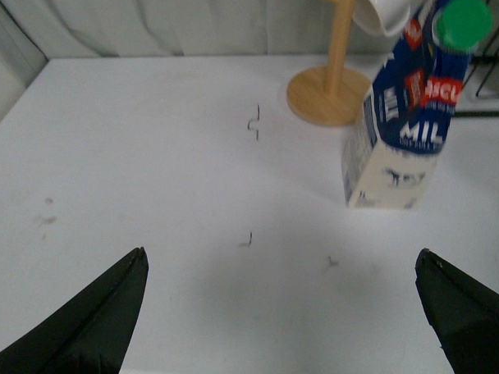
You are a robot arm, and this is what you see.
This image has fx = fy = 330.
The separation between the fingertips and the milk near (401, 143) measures 19.6 cm.
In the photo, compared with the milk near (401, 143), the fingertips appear lower.
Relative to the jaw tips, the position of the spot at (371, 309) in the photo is lower.
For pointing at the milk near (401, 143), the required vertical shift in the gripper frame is down.
